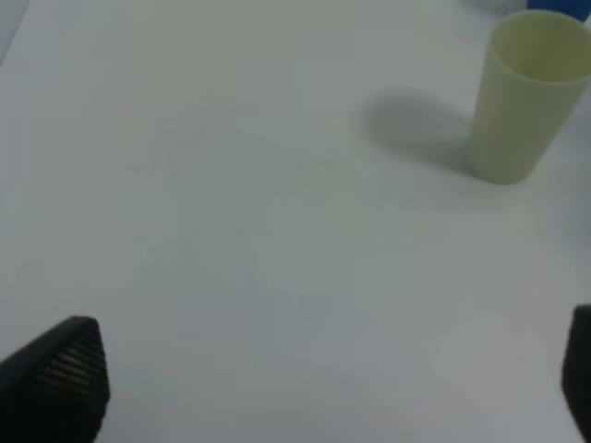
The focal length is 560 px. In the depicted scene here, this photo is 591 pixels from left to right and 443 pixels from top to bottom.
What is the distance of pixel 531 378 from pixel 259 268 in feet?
0.57

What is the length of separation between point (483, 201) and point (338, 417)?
0.623ft

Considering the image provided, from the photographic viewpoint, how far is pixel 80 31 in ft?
1.80

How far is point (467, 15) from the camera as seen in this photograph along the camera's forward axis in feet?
1.82

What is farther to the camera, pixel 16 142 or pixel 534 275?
pixel 16 142

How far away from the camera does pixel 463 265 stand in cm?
37.0

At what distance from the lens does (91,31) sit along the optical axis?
0.55m

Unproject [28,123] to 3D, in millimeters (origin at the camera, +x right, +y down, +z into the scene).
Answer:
(-220, -78, 468)

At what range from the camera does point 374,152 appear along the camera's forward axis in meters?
0.44

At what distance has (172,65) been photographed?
51.3cm

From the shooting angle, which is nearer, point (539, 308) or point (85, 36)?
point (539, 308)

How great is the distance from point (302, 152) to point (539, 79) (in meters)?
0.17

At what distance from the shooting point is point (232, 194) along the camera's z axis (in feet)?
1.35

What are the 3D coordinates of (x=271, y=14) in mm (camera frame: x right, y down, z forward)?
(-22, -203, 562)

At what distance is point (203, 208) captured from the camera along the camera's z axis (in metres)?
0.41

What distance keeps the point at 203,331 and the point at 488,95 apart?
0.766 ft

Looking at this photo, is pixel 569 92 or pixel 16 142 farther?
pixel 16 142

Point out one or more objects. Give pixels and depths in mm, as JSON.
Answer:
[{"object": "bench", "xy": [232, 185], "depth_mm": 419}, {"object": "cream cup", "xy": [522, 102], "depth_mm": 342}]
